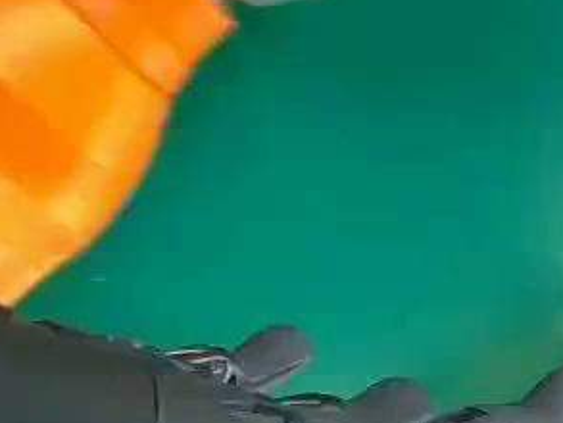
Input: Tell me which of point 204,256 and point 550,345 sits nearer to the lens. Reply in plain English.
Output: Should be point 204,256.
Input: What distance separates point 404,337 from the camera? Reply in plain English.
Output: Close to 35.2 cm.
Input: Is point 294,150 in excess of 64 cm from the lens?
Output: No
Input: What's the range from the camera to point 246,20? Reply in plain English.
Output: The camera is 25.4 cm from point 246,20.
Input: Tell me how far into the scene point 143,291 sits, measured from the camera. Reply in plain English.
Output: Roughly 29.5 cm from the viewpoint.
Input: So how far away from us is point 556,199 in this picture? Reply in plain English.
Output: The camera is 34.0 cm from point 556,199.
Input: What distance is there between point 550,345 and point 246,20? Reply in plain English.
Output: My estimate is 23.3 cm.
